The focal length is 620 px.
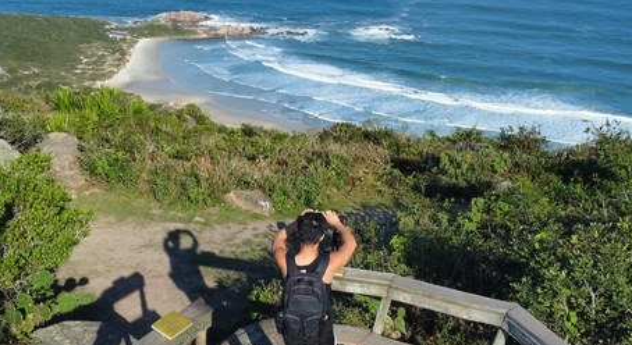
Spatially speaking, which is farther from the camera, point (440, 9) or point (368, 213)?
point (440, 9)

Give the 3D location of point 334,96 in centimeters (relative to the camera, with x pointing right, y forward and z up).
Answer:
(111, 3968, 478)

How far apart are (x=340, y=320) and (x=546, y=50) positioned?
157 feet

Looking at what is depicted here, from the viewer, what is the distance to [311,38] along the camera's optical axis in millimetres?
54953

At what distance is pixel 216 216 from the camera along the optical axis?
1071cm

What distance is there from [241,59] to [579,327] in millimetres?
46301

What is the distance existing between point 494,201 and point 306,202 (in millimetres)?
3429

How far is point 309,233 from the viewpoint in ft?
14.0

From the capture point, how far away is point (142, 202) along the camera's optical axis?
36.6 feet

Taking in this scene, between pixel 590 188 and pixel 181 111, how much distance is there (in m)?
15.8

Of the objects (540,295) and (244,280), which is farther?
(244,280)

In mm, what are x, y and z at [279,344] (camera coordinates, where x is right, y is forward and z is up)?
(-365, 6035, -1674)

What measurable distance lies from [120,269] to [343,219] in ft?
12.3

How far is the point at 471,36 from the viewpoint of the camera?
53418 millimetres

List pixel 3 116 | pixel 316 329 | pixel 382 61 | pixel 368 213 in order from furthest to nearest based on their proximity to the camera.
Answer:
pixel 382 61
pixel 3 116
pixel 368 213
pixel 316 329

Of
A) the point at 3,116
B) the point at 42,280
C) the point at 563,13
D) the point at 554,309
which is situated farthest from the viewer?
the point at 563,13

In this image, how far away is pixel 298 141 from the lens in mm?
15312

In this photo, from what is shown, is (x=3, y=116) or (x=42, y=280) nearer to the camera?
(x=42, y=280)

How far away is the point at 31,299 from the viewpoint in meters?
6.67

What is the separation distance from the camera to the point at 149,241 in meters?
9.77

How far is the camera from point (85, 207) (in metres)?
10.9

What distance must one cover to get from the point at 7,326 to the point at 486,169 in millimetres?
9344

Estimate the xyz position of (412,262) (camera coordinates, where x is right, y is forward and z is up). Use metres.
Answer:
(1.10, 7.34, -1.04)
